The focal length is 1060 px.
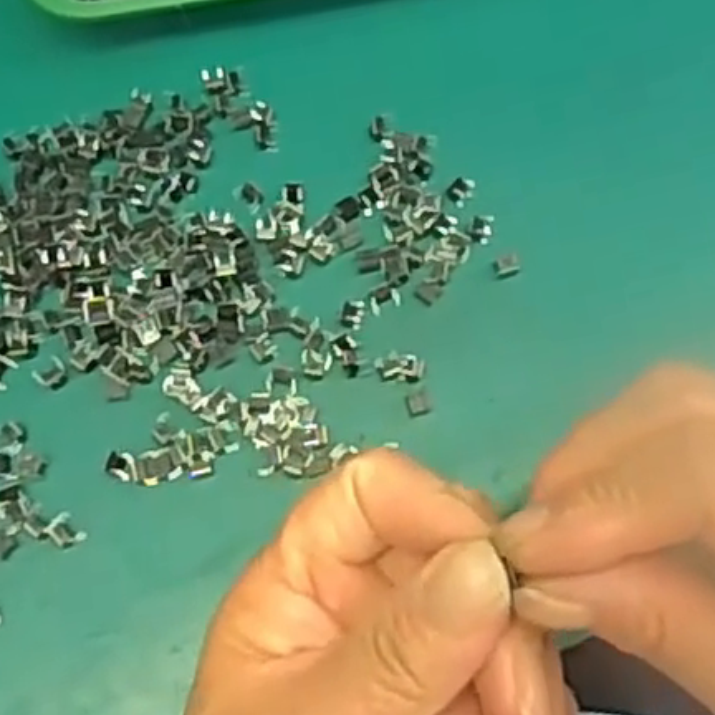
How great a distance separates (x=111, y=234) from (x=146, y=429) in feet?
0.196

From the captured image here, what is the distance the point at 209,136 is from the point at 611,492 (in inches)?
7.15

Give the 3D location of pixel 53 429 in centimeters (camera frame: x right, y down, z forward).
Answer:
(-8.5, 1.9, 30.1)

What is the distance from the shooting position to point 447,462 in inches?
11.92

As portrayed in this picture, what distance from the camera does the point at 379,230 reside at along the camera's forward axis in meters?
0.316

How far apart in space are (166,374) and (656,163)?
0.774 metres

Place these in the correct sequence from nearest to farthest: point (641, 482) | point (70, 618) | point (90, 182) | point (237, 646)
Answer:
1. point (641, 482)
2. point (237, 646)
3. point (70, 618)
4. point (90, 182)

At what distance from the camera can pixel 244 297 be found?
1.012 feet

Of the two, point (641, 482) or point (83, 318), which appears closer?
point (641, 482)

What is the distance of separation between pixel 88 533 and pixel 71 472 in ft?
0.057

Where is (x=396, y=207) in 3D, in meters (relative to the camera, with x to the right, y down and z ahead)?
(0.012, -0.045, 0.317)

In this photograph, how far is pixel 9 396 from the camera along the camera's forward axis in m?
0.303

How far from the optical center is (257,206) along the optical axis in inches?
12.47

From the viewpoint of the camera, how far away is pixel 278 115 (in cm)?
32.6

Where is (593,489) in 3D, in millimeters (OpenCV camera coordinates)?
(44, 24, 201)

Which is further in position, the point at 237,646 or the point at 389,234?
the point at 389,234

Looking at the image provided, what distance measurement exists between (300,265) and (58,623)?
11.6 cm

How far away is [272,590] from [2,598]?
9.2cm

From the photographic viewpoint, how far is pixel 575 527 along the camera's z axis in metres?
0.201

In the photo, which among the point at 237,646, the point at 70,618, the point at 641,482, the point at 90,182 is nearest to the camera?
the point at 641,482

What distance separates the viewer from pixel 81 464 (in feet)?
0.977

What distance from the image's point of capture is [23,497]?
0.295 meters

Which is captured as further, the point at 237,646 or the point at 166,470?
the point at 166,470
